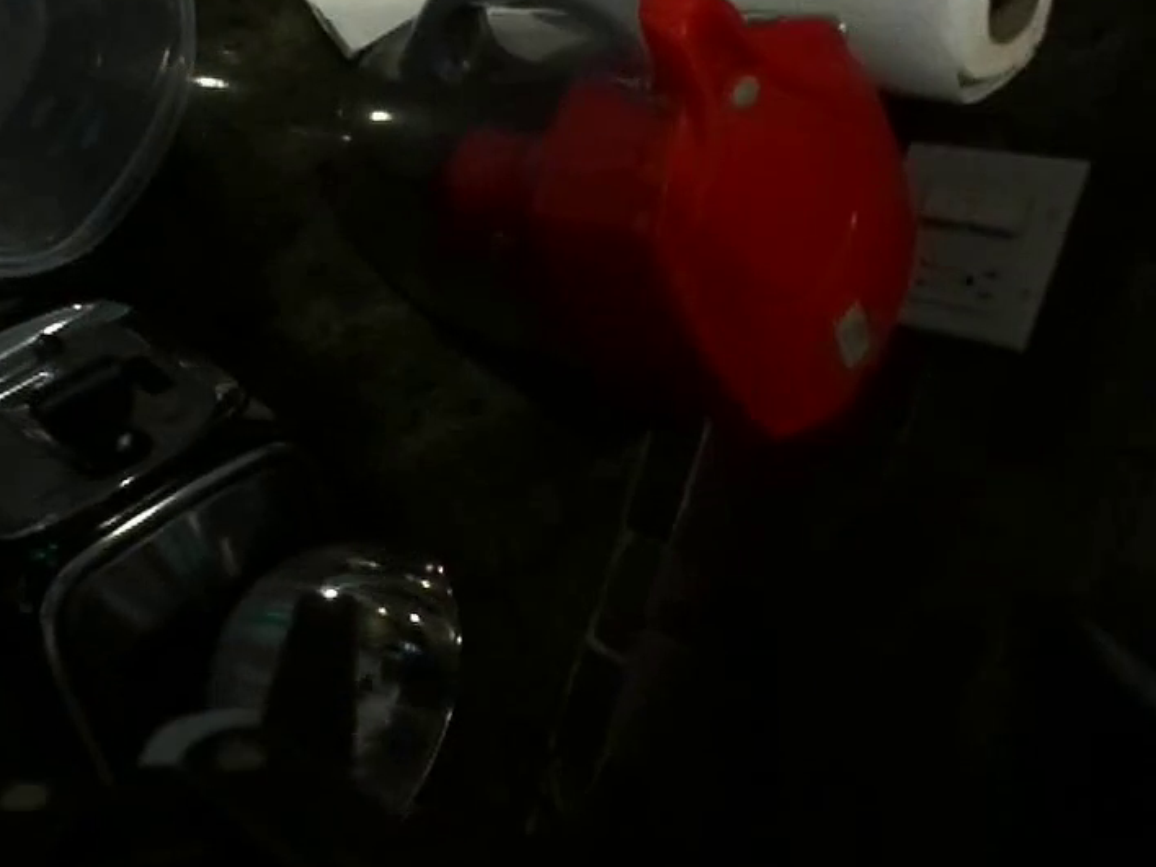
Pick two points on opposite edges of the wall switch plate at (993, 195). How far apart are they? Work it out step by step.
Actual size: about 11.4 cm
Edges: (978, 340), (999, 151)
Size in the image = sqrt((999 - 978)^2 + (340 - 151)^2) = 190 px
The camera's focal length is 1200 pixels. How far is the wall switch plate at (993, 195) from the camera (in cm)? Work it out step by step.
Distance = focal length * actual size / size in the image = 1200 * 11.4 / 190 = 72.0 cm
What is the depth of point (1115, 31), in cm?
69.3
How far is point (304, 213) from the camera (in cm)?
66.1
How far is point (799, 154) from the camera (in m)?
0.486
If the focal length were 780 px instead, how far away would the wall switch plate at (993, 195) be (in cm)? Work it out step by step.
Distance = focal length * actual size / size in the image = 780 * 11.4 / 190 = 46.8 cm
